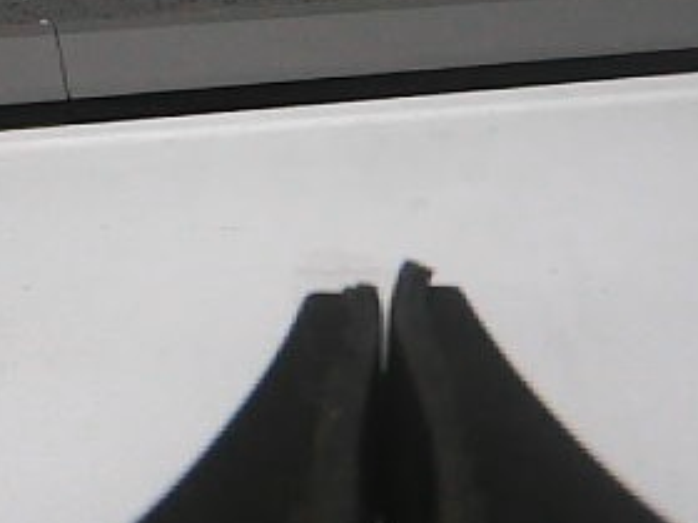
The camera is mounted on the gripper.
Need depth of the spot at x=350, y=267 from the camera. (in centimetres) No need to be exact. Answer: about 49 cm
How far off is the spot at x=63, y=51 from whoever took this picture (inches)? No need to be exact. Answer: about 22 in
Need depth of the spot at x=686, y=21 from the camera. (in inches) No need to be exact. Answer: about 23 in
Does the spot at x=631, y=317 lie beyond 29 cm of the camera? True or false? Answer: true
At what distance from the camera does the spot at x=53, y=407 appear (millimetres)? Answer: about 448 mm
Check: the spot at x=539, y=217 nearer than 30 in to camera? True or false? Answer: true
